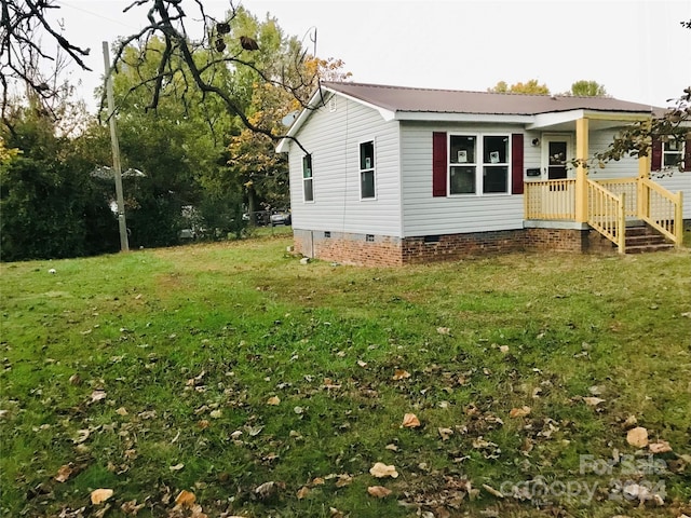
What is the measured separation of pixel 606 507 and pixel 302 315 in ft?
15.4

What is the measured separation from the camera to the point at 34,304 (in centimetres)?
828

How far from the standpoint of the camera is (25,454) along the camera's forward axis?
3.42 metres

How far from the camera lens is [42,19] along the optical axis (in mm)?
3697

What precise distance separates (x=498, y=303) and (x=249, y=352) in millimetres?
3387

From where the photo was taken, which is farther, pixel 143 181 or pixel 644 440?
pixel 143 181

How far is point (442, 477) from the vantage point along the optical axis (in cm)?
294

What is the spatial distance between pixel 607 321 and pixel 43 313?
7.43m

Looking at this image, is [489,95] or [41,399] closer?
[41,399]

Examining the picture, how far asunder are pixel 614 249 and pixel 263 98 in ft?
55.9

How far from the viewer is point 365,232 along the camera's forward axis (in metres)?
12.4

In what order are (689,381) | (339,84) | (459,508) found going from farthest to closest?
(339,84) > (689,381) > (459,508)

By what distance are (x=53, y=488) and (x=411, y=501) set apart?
2.05 metres

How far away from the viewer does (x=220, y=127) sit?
98.1ft

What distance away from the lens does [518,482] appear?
2854 millimetres

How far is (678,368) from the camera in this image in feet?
13.9

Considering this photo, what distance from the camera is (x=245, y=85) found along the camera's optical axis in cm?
3192

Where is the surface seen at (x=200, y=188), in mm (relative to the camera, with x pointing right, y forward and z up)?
(-6417, 23297, 3125)

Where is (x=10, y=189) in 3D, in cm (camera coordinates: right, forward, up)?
(-1103, 1734, 229)

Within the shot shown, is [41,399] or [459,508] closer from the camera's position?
[459,508]

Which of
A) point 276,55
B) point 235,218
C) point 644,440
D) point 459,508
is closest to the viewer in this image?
point 459,508

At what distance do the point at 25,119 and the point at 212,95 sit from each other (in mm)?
11874

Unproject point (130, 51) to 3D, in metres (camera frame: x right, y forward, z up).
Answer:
(-2.42, 5.91, 2.33)
